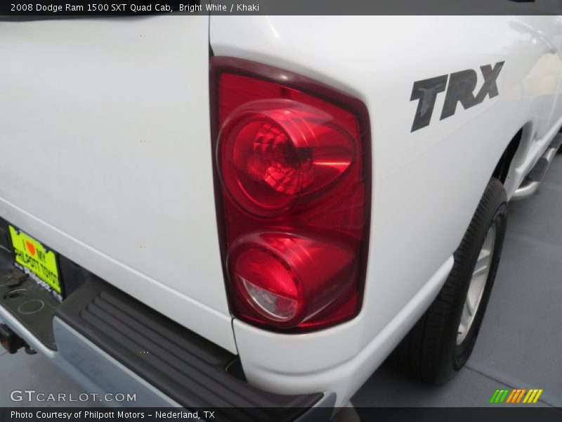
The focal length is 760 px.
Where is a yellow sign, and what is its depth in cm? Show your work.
Location: (36, 258)
Edge pixels: (9, 226), (60, 292)
Size in the image = √((60 - 9)² + (292 - 226)²) = 83 px
Physical size ≈ 21.3 cm
Distance from the camera = focal length · physical size / size in the image = 760 · 21.3 / 83 = 195.0 cm
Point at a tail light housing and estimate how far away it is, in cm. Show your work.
Location: (290, 196)
Edge pixels: (273, 67), (307, 329)
Size in the image = √((307 - 273)² + (329 - 67)²) = 264 px
Physical size ≈ 49.1 cm
Distance from the camera = focal length · physical size / size in the image = 760 · 49.1 / 264 = 141.3 cm
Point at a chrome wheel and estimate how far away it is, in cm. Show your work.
Location: (476, 285)
Edge pixels: (458, 344), (494, 225)
Size in the image = √((494 - 458)² + (344 - 225)²) = 124 px
Physical size ≈ 37.6 cm
Distance from the camera = focal length · physical size / size in the image = 760 · 37.6 / 124 = 230.5 cm
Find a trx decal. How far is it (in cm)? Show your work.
Location: (454, 92)
Edge pixels: (417, 107), (501, 70)
Size in the image = √((501 - 417)² + (107 - 70)²) = 92 px
Physical size ≈ 18.9 cm
Distance from the camera = focal length · physical size / size in the image = 760 · 18.9 / 92 = 156.1 cm
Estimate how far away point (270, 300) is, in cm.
145.7
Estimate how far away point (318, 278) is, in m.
1.423
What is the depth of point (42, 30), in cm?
156.0
